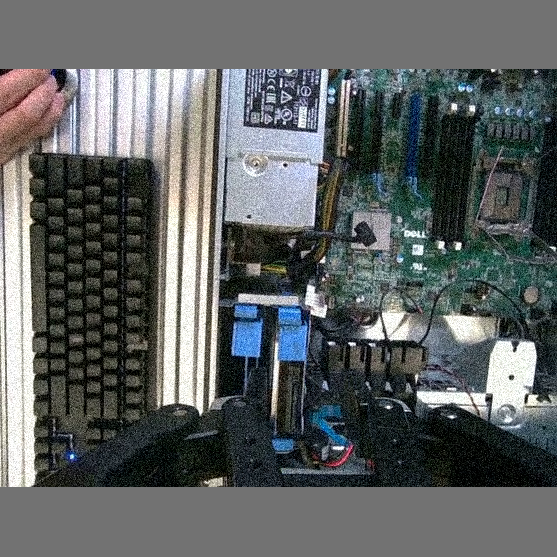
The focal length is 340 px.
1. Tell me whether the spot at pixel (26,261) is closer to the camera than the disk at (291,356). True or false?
false
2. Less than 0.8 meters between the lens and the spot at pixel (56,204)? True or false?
true
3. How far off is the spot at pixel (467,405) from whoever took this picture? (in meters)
0.333 meters
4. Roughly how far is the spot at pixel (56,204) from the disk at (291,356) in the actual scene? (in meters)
0.295 meters
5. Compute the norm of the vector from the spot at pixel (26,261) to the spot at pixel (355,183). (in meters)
0.386 meters
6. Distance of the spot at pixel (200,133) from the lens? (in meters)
0.389 meters
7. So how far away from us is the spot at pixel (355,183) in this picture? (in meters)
0.386 meters
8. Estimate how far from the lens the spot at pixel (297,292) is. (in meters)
0.346 meters
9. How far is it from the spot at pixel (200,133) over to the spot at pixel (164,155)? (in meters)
0.049 meters
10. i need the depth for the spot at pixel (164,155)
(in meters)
0.388 meters
